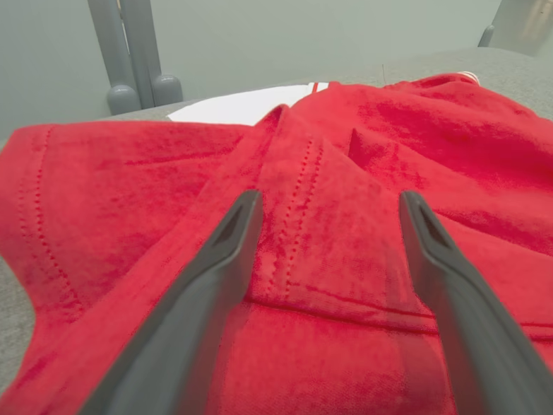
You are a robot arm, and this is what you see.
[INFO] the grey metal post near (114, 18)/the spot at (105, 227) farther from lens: The grey metal post near (114, 18)
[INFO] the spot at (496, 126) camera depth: 17.1 cm
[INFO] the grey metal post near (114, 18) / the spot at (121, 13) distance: 1.0 cm
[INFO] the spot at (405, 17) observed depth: 72.3 cm
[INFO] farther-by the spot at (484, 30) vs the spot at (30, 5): 53.3 cm
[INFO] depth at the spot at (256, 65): 60.4 cm
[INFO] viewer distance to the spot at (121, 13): 44.8 cm
